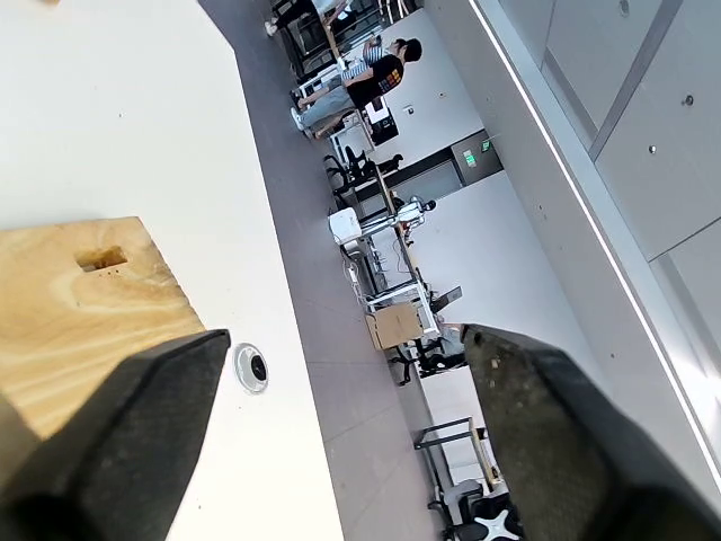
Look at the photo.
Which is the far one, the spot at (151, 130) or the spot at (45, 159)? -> The spot at (151, 130) is further away.
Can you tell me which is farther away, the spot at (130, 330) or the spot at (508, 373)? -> The more distant is the spot at (130, 330).
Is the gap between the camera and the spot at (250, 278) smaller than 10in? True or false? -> False
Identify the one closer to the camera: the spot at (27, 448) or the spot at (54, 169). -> Pretty sure it's the spot at (27, 448).
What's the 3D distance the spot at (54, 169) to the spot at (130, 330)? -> 5in or so.
